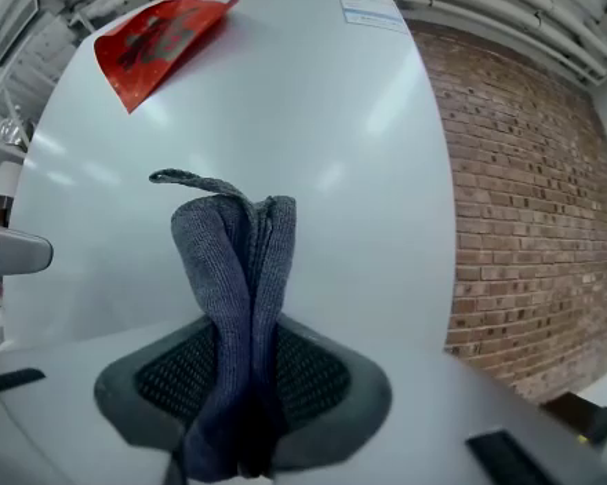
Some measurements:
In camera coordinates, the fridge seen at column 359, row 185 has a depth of 12.8 centimetres.
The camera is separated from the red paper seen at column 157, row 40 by 11.6 centimetres.
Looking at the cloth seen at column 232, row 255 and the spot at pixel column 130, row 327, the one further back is the spot at pixel column 130, row 327.
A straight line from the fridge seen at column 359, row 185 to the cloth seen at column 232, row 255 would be 8.7 centimetres long.
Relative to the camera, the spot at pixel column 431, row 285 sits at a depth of 12.9 centimetres.
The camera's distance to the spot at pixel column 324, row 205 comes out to 12.6 centimetres.
